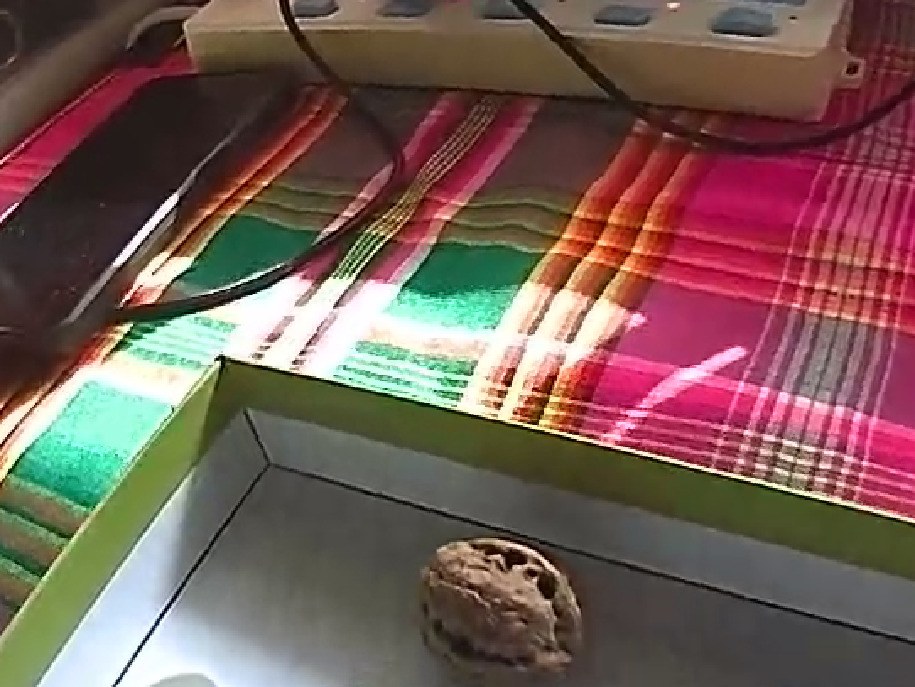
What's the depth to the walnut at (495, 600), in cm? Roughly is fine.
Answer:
About 18 cm
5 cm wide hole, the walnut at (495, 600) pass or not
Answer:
Yes
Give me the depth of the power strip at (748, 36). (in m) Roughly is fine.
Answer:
About 0.31 m
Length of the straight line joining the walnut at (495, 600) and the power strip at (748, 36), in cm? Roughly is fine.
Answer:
About 22 cm
